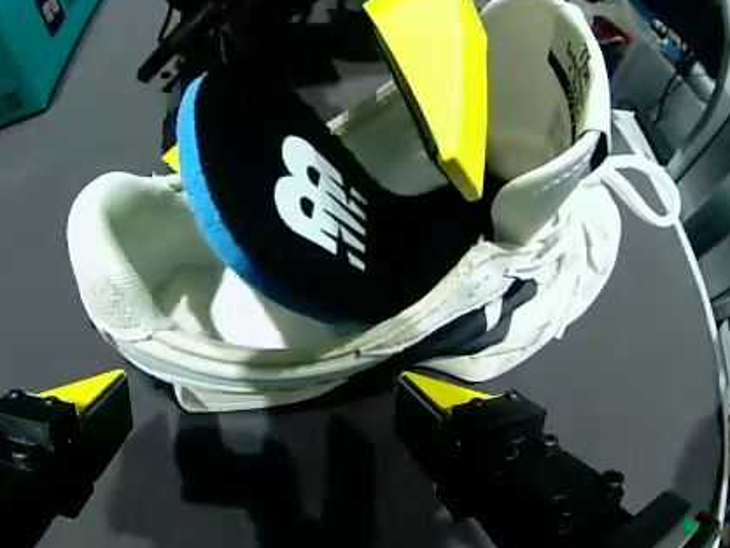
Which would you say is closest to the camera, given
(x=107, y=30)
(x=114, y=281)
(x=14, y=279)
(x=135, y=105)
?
(x=114, y=281)

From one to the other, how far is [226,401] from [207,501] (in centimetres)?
5.7

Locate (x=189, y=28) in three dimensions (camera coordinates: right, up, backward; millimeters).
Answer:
(-57, 87, -99)

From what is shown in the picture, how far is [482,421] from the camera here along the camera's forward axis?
0.076 m

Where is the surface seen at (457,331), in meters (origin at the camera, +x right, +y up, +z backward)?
(0.036, -0.022, -0.137)

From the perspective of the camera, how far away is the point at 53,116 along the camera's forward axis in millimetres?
225

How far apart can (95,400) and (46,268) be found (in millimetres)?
178

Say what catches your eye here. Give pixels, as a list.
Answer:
- insole (293, 203)

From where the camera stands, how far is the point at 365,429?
0.593ft

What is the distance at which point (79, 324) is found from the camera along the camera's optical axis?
0.169 metres

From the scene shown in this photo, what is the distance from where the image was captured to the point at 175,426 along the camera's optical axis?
162mm

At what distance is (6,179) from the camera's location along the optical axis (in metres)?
0.193

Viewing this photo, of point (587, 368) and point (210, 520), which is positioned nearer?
point (210, 520)

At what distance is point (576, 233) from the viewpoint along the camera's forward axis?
163 millimetres

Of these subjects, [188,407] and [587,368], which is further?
[587,368]

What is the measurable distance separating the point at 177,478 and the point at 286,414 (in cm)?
6.8

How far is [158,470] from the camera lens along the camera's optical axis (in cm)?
15.0

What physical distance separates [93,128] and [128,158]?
60 mm
